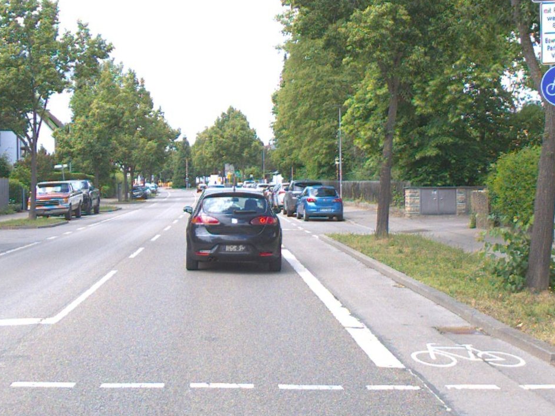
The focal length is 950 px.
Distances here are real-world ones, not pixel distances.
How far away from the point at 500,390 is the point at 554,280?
828cm

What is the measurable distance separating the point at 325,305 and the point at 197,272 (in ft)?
14.9

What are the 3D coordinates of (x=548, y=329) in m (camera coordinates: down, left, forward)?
(1.17, -2.72, 9.74)

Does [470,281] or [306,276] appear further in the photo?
[306,276]

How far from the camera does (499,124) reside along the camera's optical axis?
138 ft

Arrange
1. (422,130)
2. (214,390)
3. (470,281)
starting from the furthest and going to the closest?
(422,130) → (470,281) → (214,390)

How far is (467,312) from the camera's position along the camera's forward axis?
453 inches

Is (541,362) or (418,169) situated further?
(418,169)

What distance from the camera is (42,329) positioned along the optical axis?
9.94m

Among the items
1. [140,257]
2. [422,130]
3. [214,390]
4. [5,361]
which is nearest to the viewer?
[214,390]

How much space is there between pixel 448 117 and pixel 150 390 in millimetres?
34392

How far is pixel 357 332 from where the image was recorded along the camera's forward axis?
10.1 meters

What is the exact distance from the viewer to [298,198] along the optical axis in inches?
1812

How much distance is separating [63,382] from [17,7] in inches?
1348

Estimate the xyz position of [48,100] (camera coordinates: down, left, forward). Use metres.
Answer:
(-4.46, 9.92, 40.86)

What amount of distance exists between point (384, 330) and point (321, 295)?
320 cm

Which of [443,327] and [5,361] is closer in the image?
[5,361]

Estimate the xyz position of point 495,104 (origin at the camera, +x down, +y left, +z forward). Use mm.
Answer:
(-4178, -9135, 40365)

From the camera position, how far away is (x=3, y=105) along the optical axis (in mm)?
38625

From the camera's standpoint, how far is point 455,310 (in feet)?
39.1

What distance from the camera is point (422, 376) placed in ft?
25.8

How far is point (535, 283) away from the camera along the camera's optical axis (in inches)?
509

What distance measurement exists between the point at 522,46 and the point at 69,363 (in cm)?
778
